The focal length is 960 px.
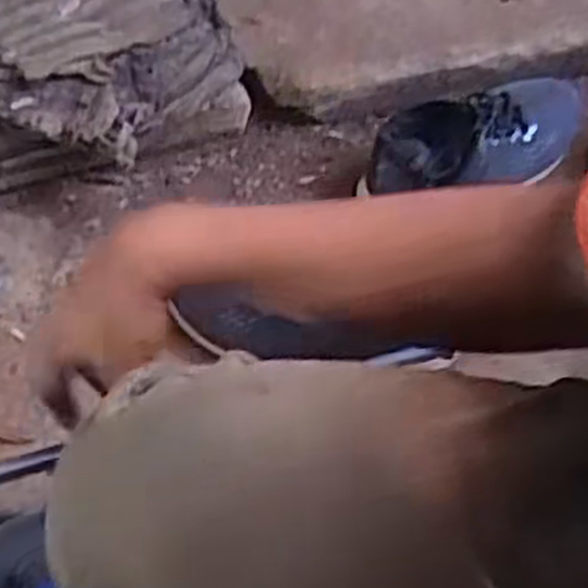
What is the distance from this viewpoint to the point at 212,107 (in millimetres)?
976

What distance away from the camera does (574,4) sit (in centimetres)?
104.7

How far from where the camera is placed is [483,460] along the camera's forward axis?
37.6 cm

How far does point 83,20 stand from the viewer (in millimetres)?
977

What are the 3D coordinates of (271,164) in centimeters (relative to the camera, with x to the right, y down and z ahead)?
(-2.4, -13.9, 102.4)

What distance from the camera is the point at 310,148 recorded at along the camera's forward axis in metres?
1.035

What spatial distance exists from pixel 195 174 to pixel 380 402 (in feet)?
2.216

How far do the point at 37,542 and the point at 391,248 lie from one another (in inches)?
17.30

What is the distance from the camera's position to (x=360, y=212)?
0.483m

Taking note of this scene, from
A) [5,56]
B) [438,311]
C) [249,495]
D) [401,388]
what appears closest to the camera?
[249,495]

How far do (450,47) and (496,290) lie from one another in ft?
1.957

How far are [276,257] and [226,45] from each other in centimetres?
58.2

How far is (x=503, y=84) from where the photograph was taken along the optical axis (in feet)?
3.382

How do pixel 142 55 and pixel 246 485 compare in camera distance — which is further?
pixel 142 55

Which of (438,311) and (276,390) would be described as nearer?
(276,390)

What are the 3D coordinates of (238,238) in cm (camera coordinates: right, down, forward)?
(-2.7, -2.8, 47.8)

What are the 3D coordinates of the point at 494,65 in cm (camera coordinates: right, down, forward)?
(21.6, -24.6, 102.7)

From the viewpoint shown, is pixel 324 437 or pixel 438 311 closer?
pixel 324 437

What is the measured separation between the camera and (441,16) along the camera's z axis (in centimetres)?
102.8

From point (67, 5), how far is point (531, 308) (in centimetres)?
69.1

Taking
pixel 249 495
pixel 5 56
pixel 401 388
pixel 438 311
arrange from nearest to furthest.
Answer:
pixel 249 495, pixel 401 388, pixel 438 311, pixel 5 56

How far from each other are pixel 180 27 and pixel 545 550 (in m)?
0.767

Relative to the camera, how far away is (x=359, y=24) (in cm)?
102.2
